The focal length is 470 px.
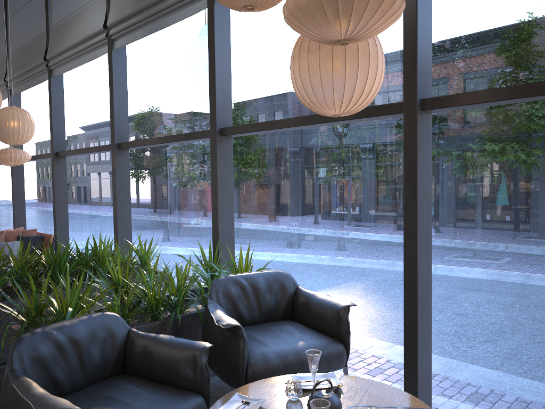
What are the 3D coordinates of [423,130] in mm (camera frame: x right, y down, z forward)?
(982, -480, 3071)

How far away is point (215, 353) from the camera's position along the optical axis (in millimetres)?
3050

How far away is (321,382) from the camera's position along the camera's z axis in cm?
215

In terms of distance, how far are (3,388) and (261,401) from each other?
1.27 m

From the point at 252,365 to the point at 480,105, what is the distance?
82.7 inches

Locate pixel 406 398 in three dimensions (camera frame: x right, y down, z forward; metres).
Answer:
(0.67, 0.97, 2.36)

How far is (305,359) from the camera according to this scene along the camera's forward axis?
119 inches

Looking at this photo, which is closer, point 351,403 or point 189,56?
point 351,403

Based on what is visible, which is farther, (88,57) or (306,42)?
(88,57)

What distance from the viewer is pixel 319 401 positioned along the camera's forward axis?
1876 millimetres

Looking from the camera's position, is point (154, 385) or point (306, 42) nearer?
point (306, 42)

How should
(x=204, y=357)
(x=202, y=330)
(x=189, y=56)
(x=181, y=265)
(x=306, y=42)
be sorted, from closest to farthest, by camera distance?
(x=306, y=42) < (x=204, y=357) < (x=202, y=330) < (x=181, y=265) < (x=189, y=56)

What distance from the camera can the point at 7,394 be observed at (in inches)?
89.9

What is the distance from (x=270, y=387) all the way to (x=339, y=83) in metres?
1.60

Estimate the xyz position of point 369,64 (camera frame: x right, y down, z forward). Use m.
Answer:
(0.44, -0.64, 2.16)

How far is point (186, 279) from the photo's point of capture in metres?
3.75

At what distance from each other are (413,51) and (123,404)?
8.76ft

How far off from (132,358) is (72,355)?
14.1 inches

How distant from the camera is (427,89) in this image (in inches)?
122

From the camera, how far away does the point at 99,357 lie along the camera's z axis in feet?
9.09

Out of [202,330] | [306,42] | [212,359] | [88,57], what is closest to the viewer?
[306,42]

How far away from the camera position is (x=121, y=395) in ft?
8.29

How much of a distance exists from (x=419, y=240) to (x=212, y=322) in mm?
1486
